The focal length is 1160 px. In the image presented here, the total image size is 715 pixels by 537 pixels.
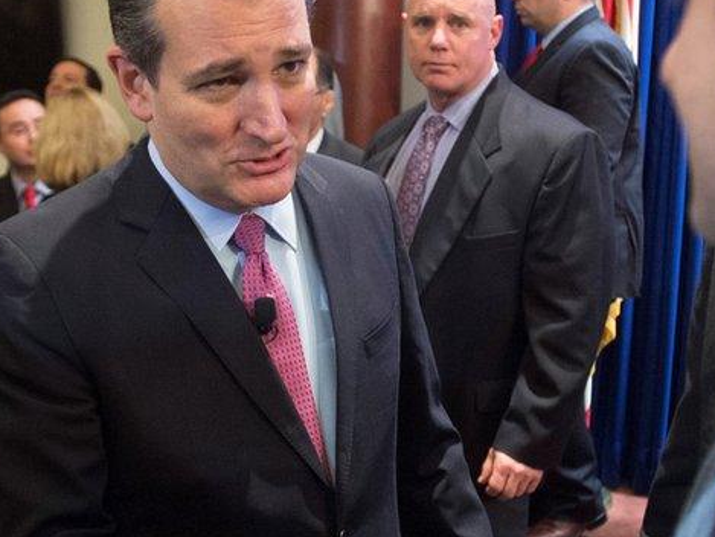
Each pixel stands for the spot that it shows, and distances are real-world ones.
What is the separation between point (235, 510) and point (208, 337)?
0.19 m

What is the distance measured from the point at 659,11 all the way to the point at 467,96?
144 cm

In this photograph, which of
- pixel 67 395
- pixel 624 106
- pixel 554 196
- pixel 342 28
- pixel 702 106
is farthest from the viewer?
pixel 342 28

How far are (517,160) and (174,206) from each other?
1.53 m

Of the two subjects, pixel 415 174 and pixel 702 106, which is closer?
pixel 702 106

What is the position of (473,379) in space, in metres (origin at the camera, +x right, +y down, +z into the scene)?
(0.28, 0.27, 2.85)

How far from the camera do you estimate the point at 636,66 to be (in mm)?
3944

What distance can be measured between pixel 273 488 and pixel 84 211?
0.38 metres

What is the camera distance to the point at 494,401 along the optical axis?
9.32ft

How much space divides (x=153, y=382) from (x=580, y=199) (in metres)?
1.66

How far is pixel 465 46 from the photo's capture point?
2970 millimetres

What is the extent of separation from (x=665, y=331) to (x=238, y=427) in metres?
3.11

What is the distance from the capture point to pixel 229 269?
1.38m

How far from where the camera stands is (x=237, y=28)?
4.35ft

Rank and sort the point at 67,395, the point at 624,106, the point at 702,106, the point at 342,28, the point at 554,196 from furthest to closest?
the point at 342,28 → the point at 624,106 → the point at 554,196 → the point at 67,395 → the point at 702,106

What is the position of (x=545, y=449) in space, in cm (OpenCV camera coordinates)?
(44, 42, 270)

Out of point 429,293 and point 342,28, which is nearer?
point 429,293

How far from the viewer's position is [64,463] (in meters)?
1.25

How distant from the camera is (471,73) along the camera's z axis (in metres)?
2.97

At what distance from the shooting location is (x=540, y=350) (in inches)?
107

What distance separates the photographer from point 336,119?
4.32 meters

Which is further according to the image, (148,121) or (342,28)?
(342,28)

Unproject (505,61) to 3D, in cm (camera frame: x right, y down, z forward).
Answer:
(59, -82, 466)
